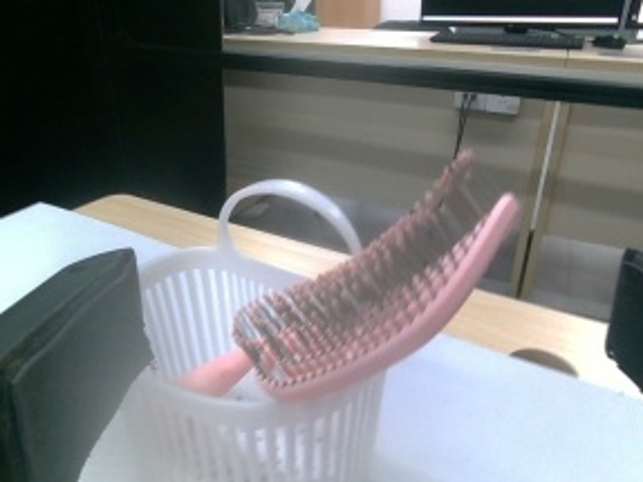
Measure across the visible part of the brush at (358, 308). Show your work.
Real span ≈ 11.0 cm
Edges: (258, 379), (514, 198)
Apparent span = √((514 − 258)² + (379 − 198)²) = 314 px
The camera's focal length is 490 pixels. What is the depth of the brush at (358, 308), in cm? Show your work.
Depth = focal length × real span / apparent span = 490 × 11.0 / 314 = 17.2 cm
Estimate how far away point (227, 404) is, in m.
0.17
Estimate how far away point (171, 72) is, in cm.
132.4
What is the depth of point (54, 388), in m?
0.06
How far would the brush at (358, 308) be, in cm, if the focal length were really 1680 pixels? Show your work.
Depth = focal length × real span / apparent span = 1680 × 11.0 / 314 = 58.9 cm
